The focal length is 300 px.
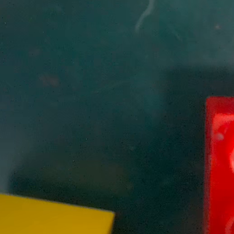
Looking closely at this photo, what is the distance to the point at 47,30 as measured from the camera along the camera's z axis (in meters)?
0.086

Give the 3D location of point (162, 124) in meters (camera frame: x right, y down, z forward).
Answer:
(0.013, 0.002, 0.087)

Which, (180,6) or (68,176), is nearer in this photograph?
(180,6)

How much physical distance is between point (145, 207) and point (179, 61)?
42 millimetres

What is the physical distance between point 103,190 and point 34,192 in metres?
0.019

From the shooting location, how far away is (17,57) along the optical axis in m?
0.090

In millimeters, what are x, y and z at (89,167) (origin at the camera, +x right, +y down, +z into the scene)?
(-6, 13, 95)

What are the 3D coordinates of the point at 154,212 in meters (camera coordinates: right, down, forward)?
(0.012, 0.027, 0.095)

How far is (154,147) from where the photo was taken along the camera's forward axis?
0.292ft

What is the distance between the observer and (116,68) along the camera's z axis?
8.5 centimetres

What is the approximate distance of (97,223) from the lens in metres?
0.082

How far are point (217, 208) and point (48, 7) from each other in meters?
0.061

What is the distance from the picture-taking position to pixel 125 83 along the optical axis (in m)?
0.086

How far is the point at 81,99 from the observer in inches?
3.52

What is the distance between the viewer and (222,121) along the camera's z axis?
61mm

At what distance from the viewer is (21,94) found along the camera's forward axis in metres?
0.092

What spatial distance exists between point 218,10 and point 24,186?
2.77 inches

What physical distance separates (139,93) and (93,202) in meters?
0.034
